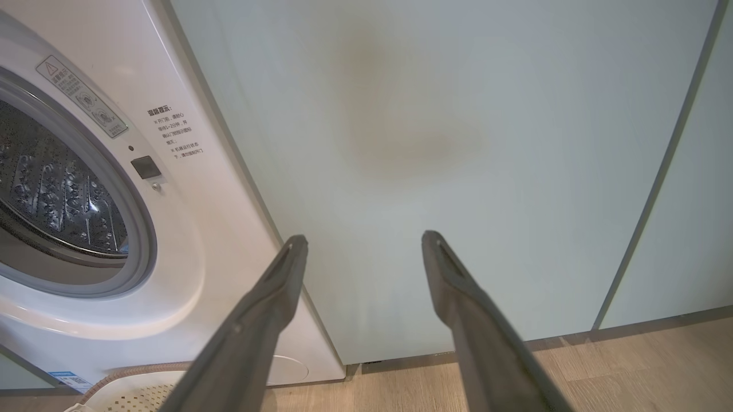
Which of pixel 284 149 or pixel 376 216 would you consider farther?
pixel 376 216

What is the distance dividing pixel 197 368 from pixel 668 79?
1.171 feet

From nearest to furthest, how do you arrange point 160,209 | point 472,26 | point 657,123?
point 472,26 < point 657,123 < point 160,209

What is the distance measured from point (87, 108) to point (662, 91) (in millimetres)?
503

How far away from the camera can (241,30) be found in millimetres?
197

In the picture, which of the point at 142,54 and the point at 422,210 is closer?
the point at 142,54

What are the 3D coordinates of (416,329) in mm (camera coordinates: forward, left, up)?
(414, -78, -181)

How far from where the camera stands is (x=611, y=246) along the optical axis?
1.065ft

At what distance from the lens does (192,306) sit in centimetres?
37.1

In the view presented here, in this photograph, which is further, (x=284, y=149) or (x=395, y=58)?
(x=284, y=149)

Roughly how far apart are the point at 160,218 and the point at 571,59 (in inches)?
16.69

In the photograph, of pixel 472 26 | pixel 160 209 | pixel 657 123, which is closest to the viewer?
pixel 472 26

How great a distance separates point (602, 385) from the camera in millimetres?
428

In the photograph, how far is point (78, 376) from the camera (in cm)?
49.7

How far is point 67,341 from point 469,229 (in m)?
0.64

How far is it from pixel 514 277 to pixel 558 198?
0.12m

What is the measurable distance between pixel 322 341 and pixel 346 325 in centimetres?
5.7

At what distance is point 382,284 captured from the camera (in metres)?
0.36

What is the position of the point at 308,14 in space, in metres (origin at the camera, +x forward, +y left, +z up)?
(0.193, 0.039, 0.137)

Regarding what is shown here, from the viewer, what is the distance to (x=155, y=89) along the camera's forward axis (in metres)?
0.22

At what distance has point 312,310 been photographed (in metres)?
0.39

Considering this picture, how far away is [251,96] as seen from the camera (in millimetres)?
223

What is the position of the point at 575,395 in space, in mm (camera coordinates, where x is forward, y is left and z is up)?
(428, -341, -302)
